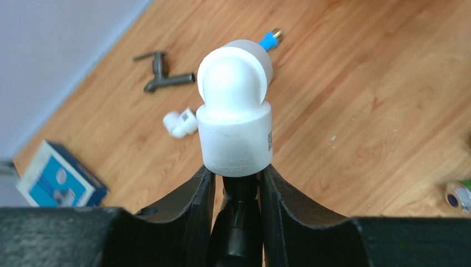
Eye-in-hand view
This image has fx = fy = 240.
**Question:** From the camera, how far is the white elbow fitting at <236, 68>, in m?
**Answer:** 0.100 m.

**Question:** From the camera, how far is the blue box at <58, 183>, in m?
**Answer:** 0.459 m.

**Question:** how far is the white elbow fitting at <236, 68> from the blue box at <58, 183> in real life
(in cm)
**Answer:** 51.6 cm.

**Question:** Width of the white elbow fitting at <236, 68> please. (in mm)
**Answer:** 33 mm.

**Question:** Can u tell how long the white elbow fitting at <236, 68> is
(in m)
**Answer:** 0.061 m.

